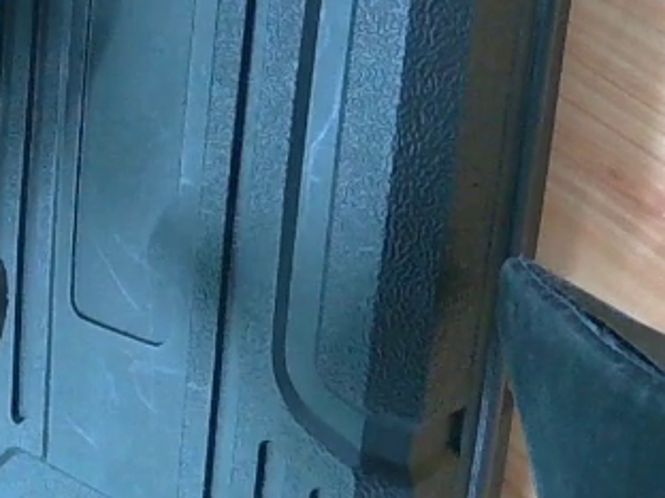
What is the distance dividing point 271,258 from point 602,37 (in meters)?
0.09

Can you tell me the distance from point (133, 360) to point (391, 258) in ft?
0.21

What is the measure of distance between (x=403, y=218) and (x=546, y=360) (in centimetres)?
3.2

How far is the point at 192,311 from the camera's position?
16.4 cm

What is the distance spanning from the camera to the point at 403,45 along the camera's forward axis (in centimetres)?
13.4

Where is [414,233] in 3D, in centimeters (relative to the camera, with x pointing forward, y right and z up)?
(14.0, 1.4, 0.3)

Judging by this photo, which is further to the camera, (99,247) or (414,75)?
(99,247)

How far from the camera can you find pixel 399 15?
133mm

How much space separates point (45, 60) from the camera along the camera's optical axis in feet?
0.58

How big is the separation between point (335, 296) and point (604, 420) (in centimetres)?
5.4

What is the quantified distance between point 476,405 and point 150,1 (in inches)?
3.93

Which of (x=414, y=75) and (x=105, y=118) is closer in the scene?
(x=414, y=75)

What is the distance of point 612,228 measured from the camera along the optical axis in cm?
18.6

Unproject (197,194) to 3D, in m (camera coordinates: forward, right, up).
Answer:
(0.160, -0.026, 0.011)

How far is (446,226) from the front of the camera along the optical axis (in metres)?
0.14

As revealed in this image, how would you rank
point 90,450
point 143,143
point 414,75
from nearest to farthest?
point 414,75, point 143,143, point 90,450

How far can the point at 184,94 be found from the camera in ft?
0.52

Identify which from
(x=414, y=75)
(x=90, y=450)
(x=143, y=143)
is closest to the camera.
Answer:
(x=414, y=75)

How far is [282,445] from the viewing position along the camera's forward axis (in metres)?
0.16

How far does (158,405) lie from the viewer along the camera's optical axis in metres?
0.17

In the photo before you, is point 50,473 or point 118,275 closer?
point 118,275

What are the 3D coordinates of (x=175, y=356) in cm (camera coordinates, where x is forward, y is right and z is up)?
(16.8, -3.2, -2.1)
